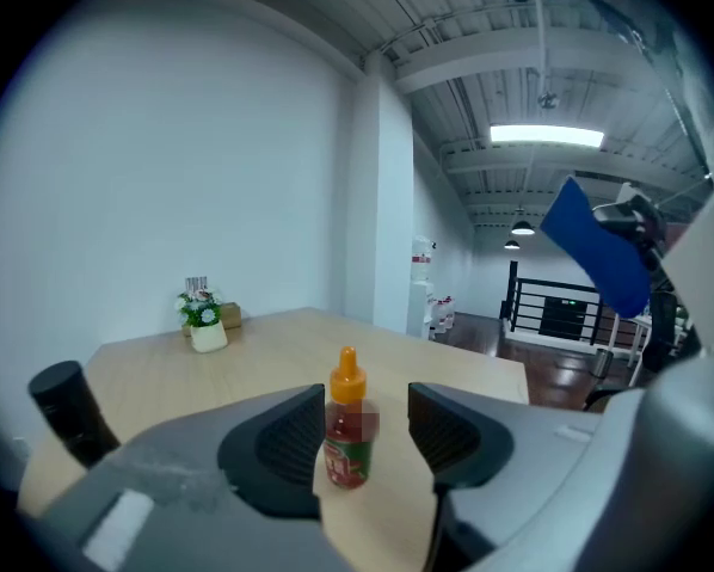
Q1. farther from camera: the bottle @ (348,431) or pixel (362,148)? Answer in a sentence.
A1. Between the bottle @ (348,431) and pixel (362,148), the greater distance from the camera belongs to pixel (362,148).

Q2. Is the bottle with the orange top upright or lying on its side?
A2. Upright

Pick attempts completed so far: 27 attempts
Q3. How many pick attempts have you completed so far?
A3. 27 attempts

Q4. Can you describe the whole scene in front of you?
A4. A small bottle with an orange cap and red contents stands between my dark gripper jaws, above a light wooden tabletop. Farther back on the table is a white pot of flowers against a plain pale wall. To the right, the room opens up to a dark floor, a black railing, hanging lamps and a white ceiling with exposed beams.

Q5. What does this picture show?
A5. It shows a gripper around a small orange-capped bottle at a light wooden table, with a potted flower arrangement and a large white room behind it.

